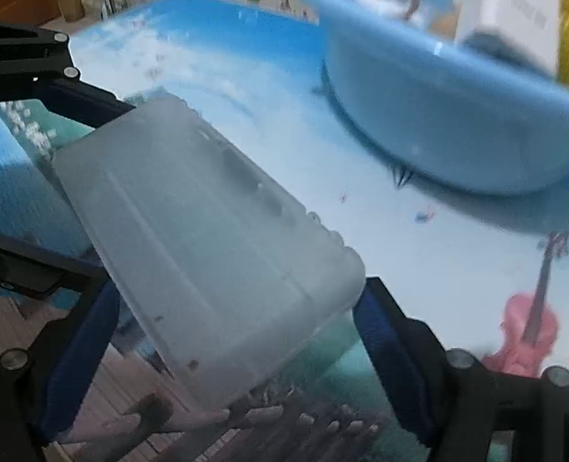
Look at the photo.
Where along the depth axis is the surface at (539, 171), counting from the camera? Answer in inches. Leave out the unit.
6.4
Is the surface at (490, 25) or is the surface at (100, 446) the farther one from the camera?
surface at (100, 446)
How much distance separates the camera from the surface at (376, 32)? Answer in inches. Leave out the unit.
4.9
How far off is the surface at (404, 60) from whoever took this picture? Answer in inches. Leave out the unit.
5.3
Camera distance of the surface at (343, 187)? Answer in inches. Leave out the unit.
8.0
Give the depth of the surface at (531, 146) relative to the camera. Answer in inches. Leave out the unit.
5.8
